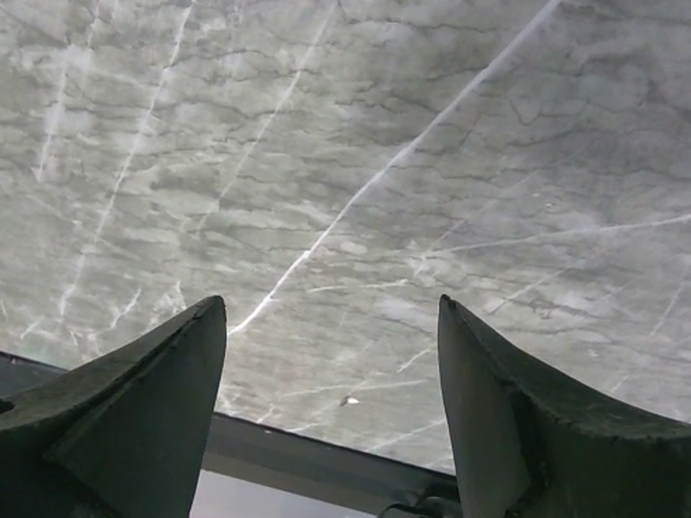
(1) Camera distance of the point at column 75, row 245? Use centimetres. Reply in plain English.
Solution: Roughly 25.6 cm.
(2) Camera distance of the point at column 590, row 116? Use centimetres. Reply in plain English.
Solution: Roughly 15.0 cm.
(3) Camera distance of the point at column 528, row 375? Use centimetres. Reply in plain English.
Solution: Roughly 9.2 cm.
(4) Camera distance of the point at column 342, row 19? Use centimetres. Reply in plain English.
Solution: Roughly 14.4 cm.
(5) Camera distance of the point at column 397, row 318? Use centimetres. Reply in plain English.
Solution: Roughly 24.5 cm.
